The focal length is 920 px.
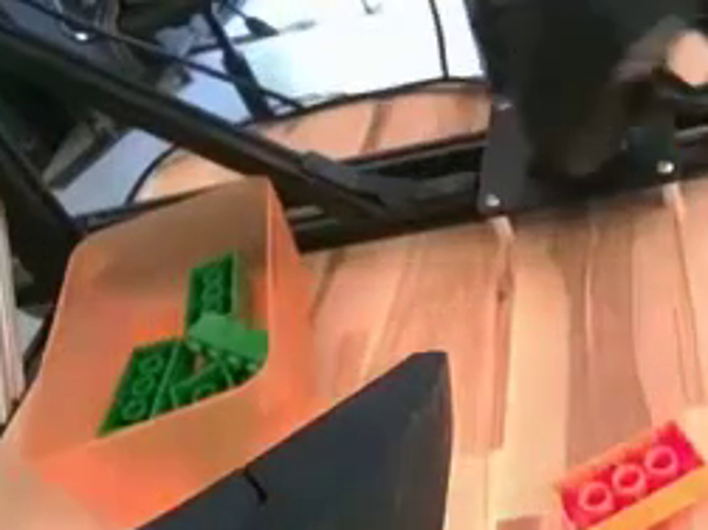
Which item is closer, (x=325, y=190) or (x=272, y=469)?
(x=272, y=469)

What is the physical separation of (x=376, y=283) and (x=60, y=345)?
6.92 inches

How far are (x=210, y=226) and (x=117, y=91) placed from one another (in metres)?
0.098

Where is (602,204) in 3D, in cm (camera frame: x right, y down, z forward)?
(15.3, -3.8, 55.1)

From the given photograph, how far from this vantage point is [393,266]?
0.586m

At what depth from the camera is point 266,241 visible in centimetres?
54.7

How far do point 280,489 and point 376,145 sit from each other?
63.4cm

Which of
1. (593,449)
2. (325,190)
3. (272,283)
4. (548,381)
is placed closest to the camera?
(593,449)

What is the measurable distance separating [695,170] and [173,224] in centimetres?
32.9

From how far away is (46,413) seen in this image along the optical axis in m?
0.517

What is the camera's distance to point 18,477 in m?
0.572

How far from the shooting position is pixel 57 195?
65.7cm

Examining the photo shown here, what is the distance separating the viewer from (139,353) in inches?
22.62

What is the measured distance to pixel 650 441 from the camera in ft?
1.264

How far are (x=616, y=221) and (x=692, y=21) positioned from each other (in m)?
0.372

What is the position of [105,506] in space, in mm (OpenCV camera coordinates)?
(-117, 118, 496)

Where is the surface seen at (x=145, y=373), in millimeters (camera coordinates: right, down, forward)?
(-111, 60, 556)

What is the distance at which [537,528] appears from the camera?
405 mm

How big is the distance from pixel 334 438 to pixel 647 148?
0.488 meters

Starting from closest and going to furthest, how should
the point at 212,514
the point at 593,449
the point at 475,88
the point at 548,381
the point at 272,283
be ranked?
the point at 212,514, the point at 593,449, the point at 548,381, the point at 272,283, the point at 475,88

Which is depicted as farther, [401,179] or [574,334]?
[401,179]

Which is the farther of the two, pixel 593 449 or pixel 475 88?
pixel 475 88

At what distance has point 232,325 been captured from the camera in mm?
542
